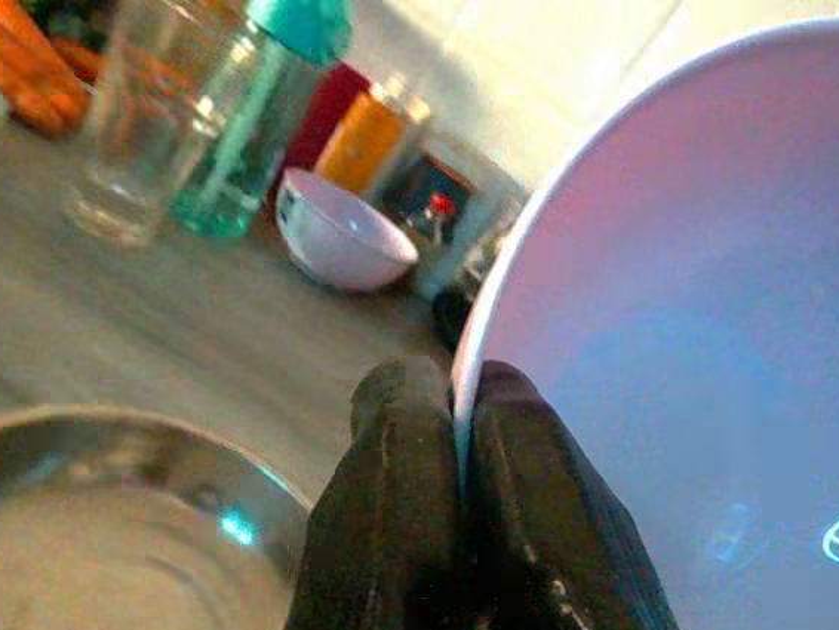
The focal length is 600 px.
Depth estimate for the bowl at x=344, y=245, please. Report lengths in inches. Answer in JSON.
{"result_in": 19.3}
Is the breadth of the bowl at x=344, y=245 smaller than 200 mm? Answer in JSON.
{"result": true}
